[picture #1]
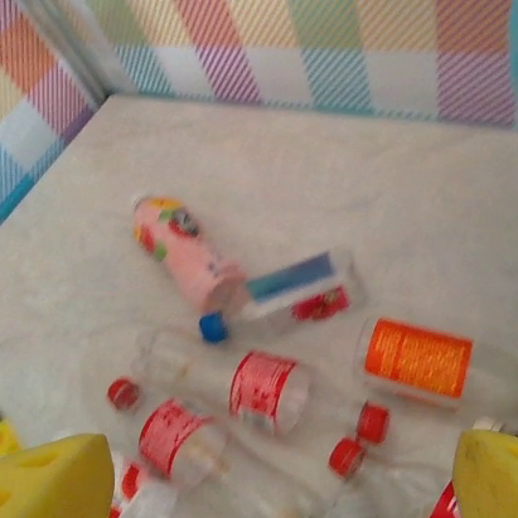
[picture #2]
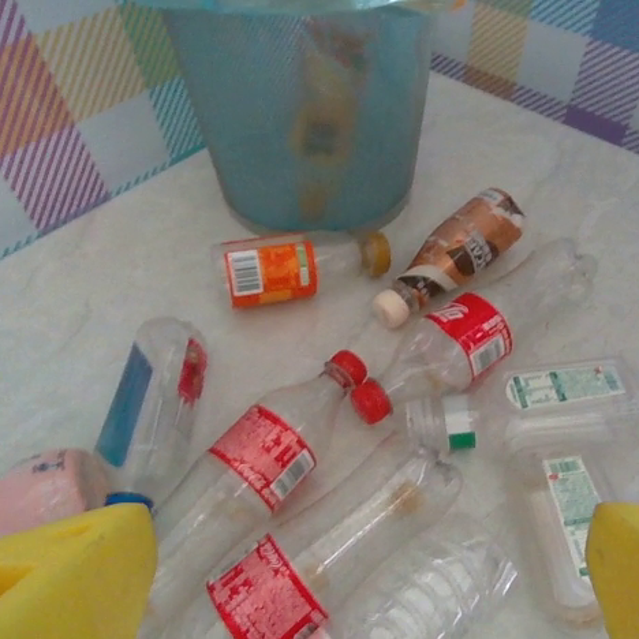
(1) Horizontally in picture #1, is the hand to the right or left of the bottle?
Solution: Left.
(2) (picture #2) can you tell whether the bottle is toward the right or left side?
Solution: Right.
